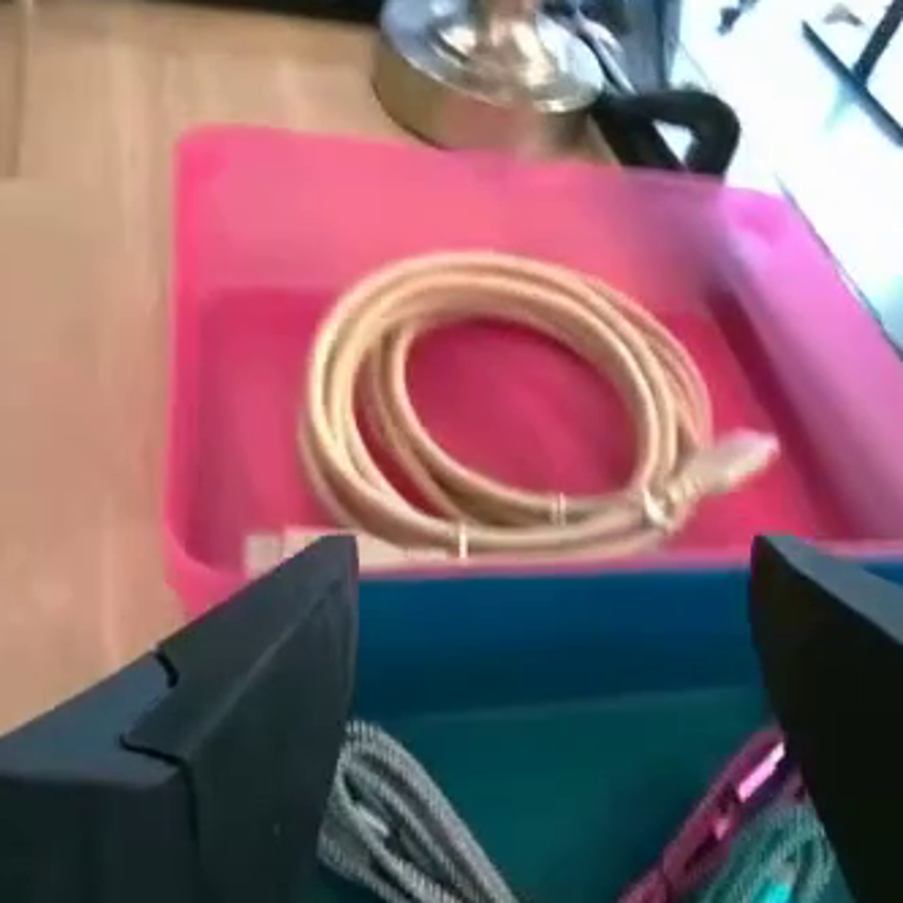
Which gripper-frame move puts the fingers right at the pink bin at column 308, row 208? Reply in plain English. 3.2 inches left, 0.4 inches up and 10.5 inches forward to reach the pink bin at column 308, row 208.
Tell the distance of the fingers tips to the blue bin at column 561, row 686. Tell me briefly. Distance is 6.7 inches.
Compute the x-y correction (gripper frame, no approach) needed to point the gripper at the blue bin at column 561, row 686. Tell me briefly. Move 0.5 inches right and 4.5 inches down.
